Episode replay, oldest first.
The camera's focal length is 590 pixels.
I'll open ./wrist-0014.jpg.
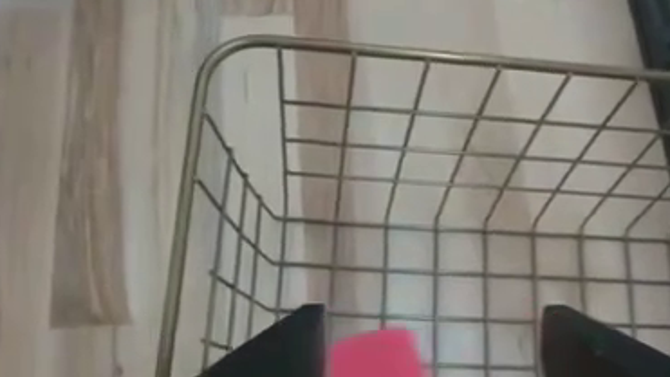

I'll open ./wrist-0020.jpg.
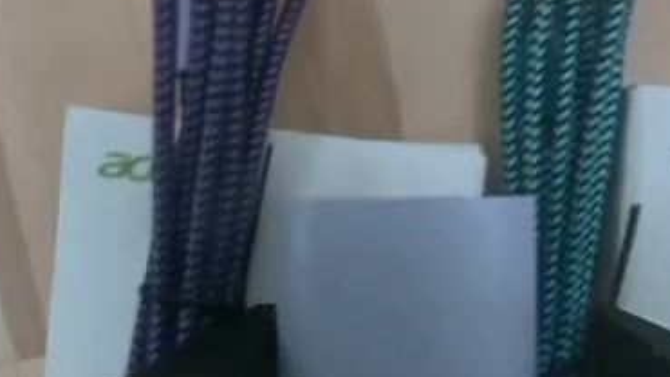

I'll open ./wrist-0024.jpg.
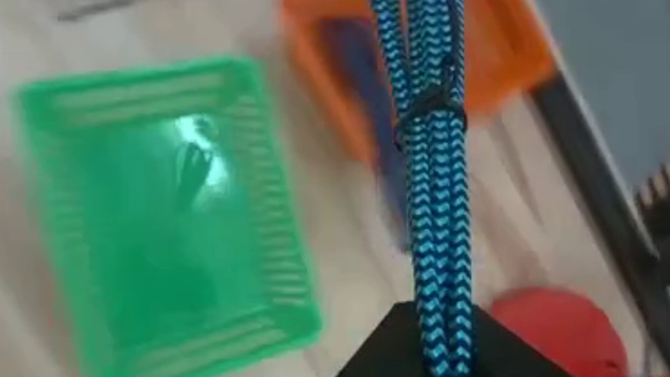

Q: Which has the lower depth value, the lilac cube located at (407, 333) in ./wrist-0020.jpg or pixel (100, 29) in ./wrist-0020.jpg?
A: The lilac cube located at (407, 333) in ./wrist-0020.jpg is the nearer one.
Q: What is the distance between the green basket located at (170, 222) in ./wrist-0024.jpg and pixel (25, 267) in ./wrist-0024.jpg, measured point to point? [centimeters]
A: About 7.5 centimeters.
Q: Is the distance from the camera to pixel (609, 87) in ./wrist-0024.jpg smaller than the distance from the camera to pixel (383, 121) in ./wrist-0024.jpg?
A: no
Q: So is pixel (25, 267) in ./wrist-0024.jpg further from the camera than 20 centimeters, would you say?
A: yes
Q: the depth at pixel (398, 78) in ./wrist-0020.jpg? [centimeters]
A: 13.0 centimeters.
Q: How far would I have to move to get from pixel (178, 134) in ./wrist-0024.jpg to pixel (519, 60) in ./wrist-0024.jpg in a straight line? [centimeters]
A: Just about 22.6 centimeters.
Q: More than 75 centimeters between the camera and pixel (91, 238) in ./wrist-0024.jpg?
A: no
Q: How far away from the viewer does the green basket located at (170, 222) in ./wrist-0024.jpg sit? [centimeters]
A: 34.0 centimeters.
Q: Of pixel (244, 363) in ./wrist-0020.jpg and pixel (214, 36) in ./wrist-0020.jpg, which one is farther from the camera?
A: Pixel (214, 36) in ./wrist-0020.jpg.
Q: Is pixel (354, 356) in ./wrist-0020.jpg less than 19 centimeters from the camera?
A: yes
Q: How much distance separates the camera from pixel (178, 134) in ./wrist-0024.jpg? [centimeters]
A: Approximately 34.4 centimeters.
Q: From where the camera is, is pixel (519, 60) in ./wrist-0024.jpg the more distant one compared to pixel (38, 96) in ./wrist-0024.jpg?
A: yes
